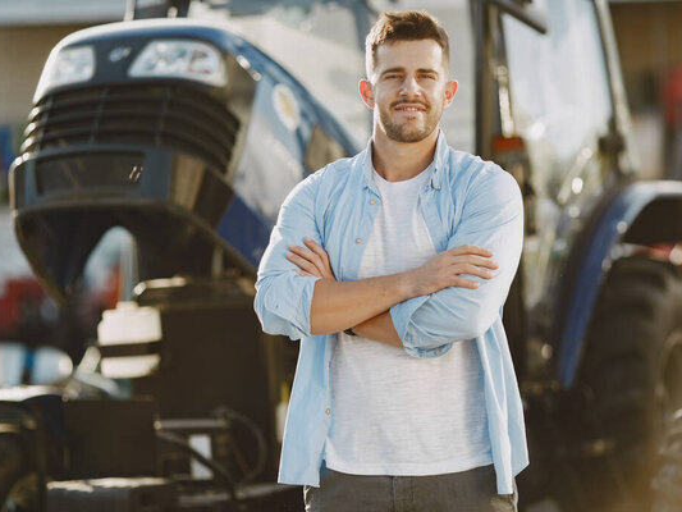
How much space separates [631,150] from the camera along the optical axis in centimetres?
560

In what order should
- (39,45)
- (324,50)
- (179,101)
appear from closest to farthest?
(179,101) < (324,50) < (39,45)

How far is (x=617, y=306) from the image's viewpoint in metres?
4.96

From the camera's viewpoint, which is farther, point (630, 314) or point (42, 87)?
point (630, 314)

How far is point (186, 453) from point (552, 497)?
134 centimetres

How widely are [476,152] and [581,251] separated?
92cm

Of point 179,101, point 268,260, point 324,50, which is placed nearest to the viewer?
point 268,260

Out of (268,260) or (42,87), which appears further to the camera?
(42,87)

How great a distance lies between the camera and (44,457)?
4.14 metres

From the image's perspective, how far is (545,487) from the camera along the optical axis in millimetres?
4682

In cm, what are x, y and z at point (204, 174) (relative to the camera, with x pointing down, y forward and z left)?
(-23, 368, 38)

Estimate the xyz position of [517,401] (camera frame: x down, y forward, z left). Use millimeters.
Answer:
(295, 2695, -359)

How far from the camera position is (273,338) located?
4.10 meters

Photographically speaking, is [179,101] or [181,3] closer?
[179,101]

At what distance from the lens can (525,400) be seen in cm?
452

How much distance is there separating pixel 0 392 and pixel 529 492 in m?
1.83

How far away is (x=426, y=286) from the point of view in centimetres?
258

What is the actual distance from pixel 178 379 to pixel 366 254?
192 cm

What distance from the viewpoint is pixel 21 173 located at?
376 cm

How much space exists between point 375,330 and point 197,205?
1179 millimetres

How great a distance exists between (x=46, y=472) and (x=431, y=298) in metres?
2.03

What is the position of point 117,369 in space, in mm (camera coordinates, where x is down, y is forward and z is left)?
(370, 4341, 732)

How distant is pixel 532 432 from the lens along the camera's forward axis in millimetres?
4593
